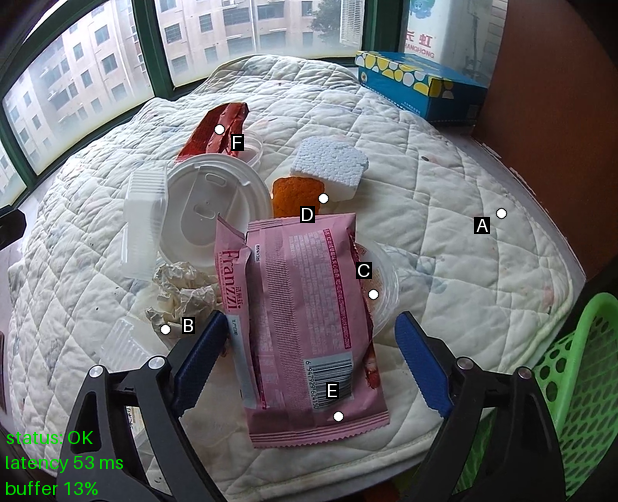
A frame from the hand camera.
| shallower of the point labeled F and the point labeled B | point labeled B |
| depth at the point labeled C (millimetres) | 122 |
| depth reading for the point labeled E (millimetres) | 100 |
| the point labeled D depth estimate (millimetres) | 191 |
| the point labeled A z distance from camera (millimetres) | 194 |
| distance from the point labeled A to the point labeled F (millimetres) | 318 |
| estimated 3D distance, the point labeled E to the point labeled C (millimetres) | 68 |
